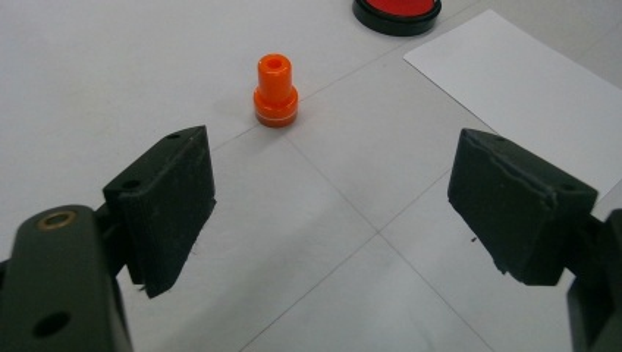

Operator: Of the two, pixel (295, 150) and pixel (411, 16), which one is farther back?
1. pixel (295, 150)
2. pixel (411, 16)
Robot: 2
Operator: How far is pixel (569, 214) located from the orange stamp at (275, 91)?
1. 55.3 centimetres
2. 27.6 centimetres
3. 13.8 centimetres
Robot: 3
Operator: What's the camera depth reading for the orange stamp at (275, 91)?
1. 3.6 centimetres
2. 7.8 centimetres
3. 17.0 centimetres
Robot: 3
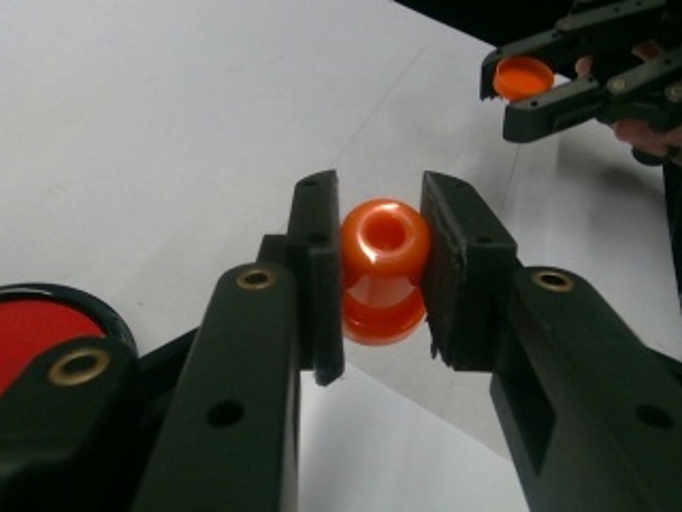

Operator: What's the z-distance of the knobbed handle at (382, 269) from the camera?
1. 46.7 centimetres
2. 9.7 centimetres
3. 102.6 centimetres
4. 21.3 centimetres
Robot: 2
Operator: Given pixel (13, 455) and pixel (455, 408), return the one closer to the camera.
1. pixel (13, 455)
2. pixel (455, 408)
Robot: 1
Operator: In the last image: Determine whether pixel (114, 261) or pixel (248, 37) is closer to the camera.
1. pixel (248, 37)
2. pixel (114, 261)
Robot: 2
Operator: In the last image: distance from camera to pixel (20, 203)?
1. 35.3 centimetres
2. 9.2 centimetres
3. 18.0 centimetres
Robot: 3
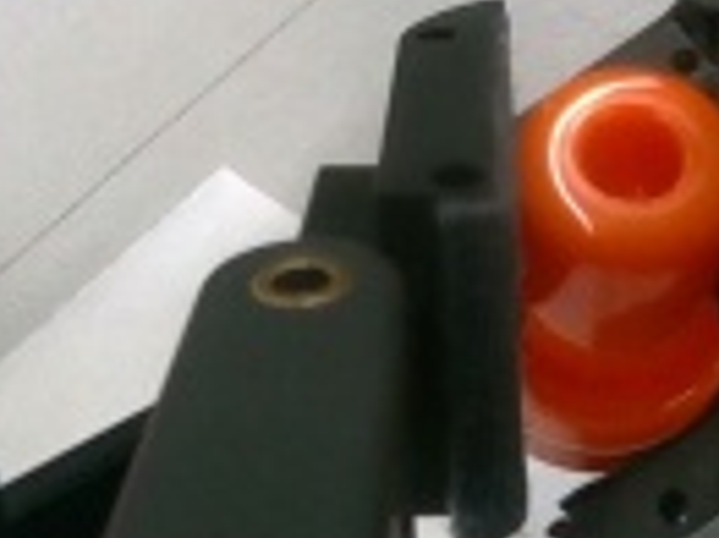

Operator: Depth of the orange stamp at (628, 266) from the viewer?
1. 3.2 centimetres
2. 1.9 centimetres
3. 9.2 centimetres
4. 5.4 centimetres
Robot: 3
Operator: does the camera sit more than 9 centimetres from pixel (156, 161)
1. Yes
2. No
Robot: 1
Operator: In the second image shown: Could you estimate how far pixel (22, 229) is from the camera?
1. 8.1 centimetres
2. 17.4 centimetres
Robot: 2
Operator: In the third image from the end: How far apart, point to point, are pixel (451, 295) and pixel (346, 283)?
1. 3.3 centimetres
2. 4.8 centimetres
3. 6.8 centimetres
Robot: 2
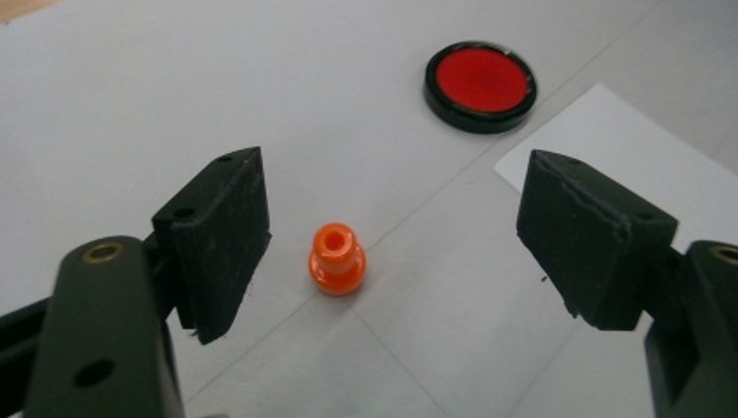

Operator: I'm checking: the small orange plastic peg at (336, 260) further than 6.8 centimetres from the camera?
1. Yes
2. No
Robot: 1
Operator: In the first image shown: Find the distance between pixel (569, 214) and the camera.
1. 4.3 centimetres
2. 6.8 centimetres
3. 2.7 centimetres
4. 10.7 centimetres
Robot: 2
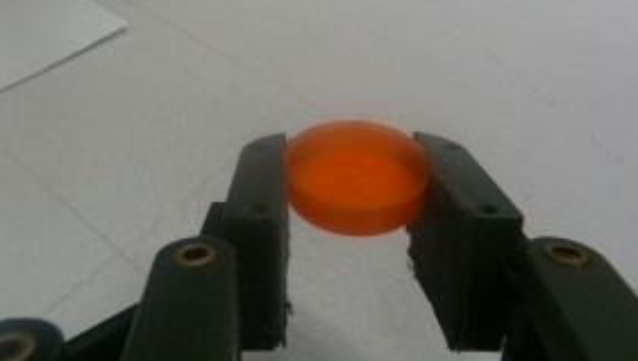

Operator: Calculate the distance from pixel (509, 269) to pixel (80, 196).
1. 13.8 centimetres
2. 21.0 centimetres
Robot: 1
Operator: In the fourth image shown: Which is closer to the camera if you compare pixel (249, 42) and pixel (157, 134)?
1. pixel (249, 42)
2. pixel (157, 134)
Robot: 2
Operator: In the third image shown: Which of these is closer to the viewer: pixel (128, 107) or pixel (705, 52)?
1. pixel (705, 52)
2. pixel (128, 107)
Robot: 1
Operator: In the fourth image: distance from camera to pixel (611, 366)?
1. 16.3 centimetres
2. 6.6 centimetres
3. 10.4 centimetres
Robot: 1
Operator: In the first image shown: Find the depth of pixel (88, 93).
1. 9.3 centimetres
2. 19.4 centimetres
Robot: 2
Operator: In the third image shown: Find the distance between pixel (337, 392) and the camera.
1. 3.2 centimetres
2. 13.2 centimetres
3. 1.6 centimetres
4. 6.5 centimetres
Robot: 4
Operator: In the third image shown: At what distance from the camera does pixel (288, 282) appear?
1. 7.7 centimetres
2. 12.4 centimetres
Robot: 1
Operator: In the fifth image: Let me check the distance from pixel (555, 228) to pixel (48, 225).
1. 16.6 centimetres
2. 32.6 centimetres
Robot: 1
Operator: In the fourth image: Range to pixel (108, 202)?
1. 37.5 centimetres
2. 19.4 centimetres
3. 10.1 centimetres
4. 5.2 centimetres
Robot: 2
